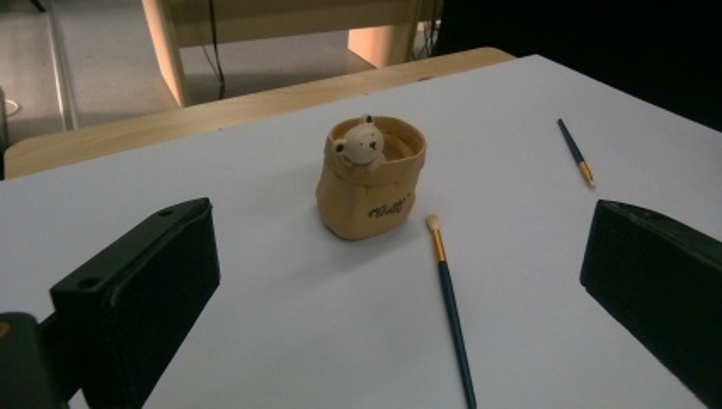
Report the depth value at the spot at pixel (31, 23). About 2310 mm.
Ranking the pot at pixel (370, 178) and the spot at pixel (235, 125) by distance from the camera, which comes out farther? The spot at pixel (235, 125).
The spot at pixel (65, 50) closer than 4000 mm to the lens? Yes.
The spot at pixel (314, 79) or the spot at pixel (411, 263): which one is farther away from the camera? The spot at pixel (314, 79).
If I'm looking through this camera, how far away is the spot at pixel (681, 145)? About 481 mm.
